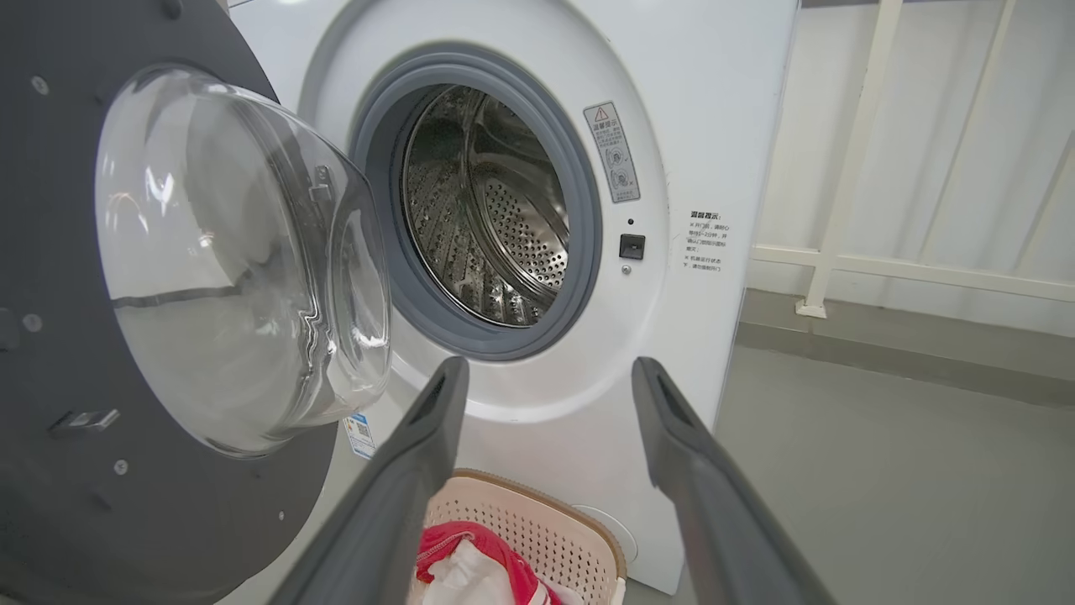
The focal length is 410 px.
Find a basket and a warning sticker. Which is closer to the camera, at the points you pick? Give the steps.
Basket: pixel (558, 539), depth ≈ 51.0 cm
Warning sticker: pixel (602, 118), depth ≈ 34.6 cm
Comparison: 34.6 < 51.0
Closer to the camera: warning sticker
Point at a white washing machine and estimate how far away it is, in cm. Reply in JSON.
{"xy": [658, 70], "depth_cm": 29.8}
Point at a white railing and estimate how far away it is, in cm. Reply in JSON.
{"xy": [823, 259], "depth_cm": 100.4}
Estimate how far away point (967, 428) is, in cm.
76.1
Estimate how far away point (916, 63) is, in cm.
84.6
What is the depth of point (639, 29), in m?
0.294
